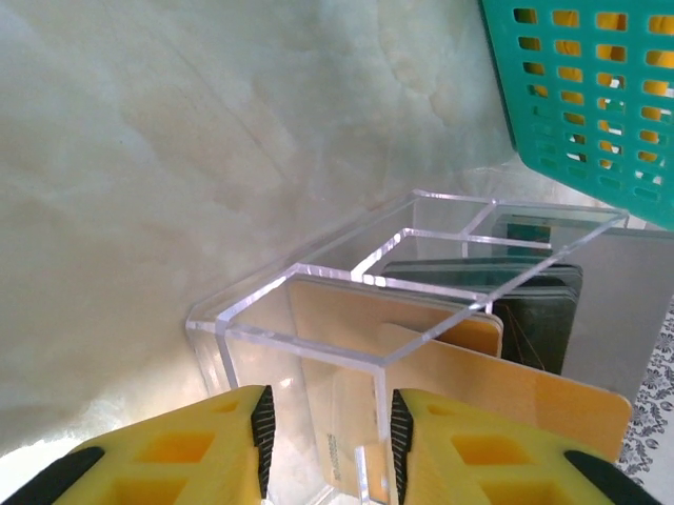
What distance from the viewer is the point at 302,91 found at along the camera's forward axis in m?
0.105

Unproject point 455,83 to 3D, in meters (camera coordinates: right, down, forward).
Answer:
(0.047, -0.064, 0.153)

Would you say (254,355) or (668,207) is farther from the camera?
(668,207)

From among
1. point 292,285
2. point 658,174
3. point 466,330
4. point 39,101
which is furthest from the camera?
point 658,174

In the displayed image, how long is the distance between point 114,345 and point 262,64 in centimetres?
7.1

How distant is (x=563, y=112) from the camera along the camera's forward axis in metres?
0.156

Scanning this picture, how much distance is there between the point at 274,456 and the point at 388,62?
0.130m

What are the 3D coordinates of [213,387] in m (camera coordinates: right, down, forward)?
(-0.032, 0.036, 0.112)

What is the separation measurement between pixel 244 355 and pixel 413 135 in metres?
0.092

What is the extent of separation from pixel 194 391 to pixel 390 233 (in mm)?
84

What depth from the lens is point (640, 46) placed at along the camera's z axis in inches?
4.52

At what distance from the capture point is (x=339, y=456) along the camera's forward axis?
142mm

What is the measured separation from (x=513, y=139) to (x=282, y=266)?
0.482 feet

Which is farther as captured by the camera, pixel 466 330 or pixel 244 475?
pixel 466 330

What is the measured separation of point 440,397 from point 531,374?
0.020 meters

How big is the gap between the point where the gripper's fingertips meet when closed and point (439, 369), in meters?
0.027

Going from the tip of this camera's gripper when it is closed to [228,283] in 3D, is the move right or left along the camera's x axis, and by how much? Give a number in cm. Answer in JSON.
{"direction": "left", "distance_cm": 2.7}

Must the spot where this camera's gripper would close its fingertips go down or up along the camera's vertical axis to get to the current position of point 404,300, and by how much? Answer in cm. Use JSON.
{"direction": "up", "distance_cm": 2.3}

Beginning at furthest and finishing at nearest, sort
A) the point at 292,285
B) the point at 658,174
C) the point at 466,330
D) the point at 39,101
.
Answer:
the point at 658,174, the point at 292,285, the point at 466,330, the point at 39,101

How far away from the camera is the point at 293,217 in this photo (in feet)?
0.379

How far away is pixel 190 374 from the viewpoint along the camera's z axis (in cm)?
10.5

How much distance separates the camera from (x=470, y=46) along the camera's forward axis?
153mm

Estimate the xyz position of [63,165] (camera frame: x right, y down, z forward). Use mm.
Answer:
(-48, -16, 73)

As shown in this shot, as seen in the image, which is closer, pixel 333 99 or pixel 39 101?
pixel 39 101

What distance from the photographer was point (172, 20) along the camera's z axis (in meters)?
0.079

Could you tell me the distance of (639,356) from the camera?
13.5 cm

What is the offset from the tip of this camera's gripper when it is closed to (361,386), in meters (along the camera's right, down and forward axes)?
(0.008, 0.003, 0.024)
